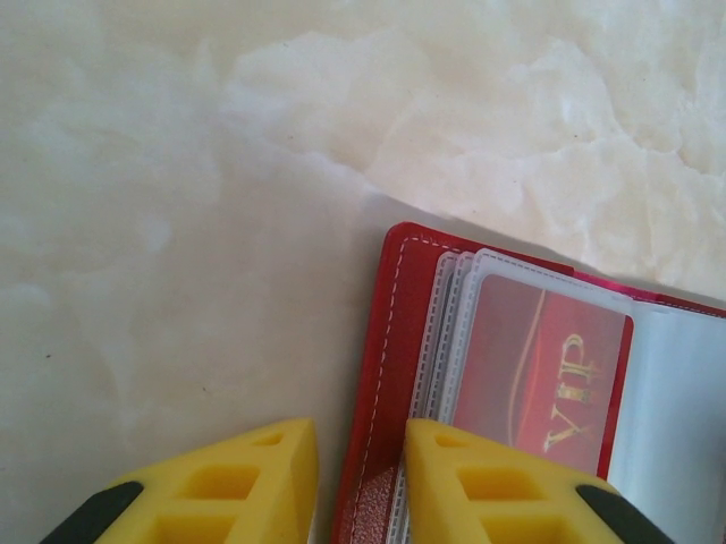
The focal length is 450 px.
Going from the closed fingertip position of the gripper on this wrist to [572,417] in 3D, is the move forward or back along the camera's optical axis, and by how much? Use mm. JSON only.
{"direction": "forward", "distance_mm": 17}

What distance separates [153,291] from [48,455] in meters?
0.032

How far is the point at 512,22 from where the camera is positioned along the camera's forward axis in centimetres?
11.7

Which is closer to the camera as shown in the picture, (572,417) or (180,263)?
(180,263)

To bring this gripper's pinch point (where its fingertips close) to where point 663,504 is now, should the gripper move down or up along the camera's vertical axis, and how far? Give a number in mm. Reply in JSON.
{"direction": "down", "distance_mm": 35}

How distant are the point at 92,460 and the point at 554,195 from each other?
0.408 ft

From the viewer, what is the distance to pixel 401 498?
9.4 centimetres

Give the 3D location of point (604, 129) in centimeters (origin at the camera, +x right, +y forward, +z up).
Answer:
(7.5, 13.3, 4.4)

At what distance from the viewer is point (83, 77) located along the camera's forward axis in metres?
0.075

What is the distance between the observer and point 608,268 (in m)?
0.135

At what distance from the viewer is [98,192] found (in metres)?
0.076

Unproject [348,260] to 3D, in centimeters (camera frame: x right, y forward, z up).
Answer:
(-0.1, 9.7, 0.3)

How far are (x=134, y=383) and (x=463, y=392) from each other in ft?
0.217

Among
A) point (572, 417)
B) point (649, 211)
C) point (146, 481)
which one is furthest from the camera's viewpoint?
point (649, 211)

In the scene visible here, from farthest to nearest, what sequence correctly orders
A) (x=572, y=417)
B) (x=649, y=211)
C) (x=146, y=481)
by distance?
1. (x=649, y=211)
2. (x=572, y=417)
3. (x=146, y=481)

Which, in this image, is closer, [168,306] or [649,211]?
[168,306]

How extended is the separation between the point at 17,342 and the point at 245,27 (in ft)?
0.229

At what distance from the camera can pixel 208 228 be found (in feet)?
0.277

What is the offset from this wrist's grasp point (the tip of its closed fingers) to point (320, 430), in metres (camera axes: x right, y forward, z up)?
(-0.008, 0.001, 0.001)

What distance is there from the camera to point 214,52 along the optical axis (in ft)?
0.277

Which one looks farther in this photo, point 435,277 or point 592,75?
point 592,75

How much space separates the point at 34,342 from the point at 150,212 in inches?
1.12

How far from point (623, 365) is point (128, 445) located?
0.391ft

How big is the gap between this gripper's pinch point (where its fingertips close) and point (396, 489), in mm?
13

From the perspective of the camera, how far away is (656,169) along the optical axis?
0.474 feet

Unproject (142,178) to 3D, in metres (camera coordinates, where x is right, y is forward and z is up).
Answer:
(-0.038, 0.079, 0.017)

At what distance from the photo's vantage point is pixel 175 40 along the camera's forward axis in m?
0.081
